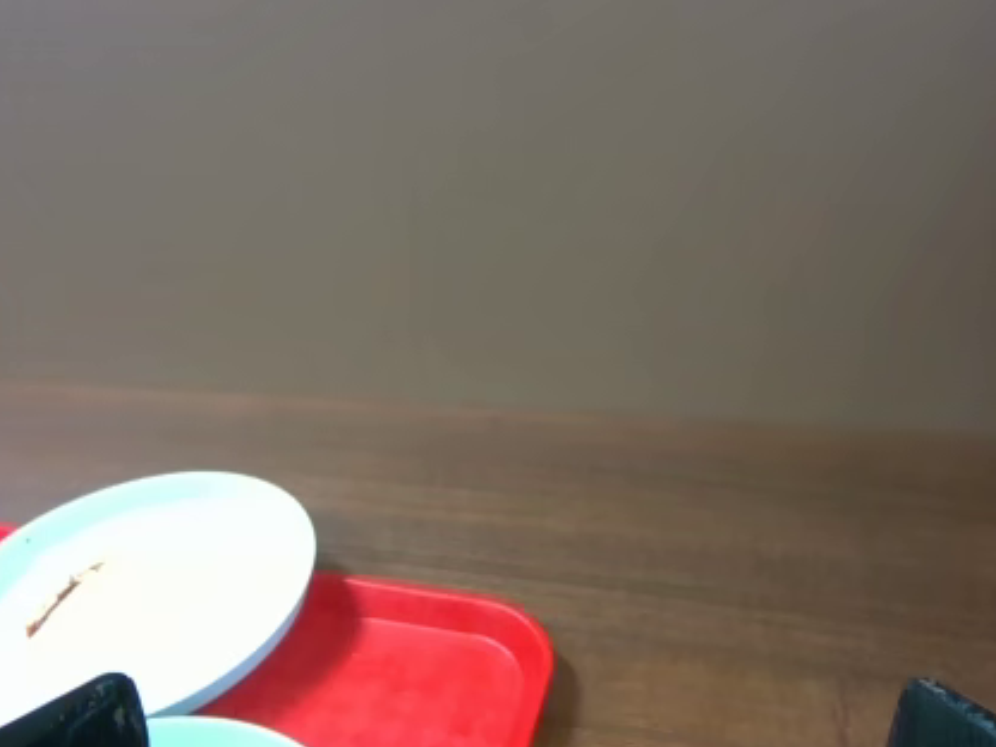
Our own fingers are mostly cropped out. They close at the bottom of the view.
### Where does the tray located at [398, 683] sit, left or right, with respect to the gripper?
Left, no doubt.

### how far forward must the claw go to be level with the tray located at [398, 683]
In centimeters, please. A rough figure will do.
The tray located at [398, 683] is 20 cm ahead.

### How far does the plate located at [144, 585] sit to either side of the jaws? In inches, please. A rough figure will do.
Looks like 8 in to the left.

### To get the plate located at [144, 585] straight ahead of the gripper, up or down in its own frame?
Go down.

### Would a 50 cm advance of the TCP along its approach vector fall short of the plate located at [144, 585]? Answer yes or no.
no

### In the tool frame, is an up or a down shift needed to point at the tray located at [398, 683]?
You'd move down.

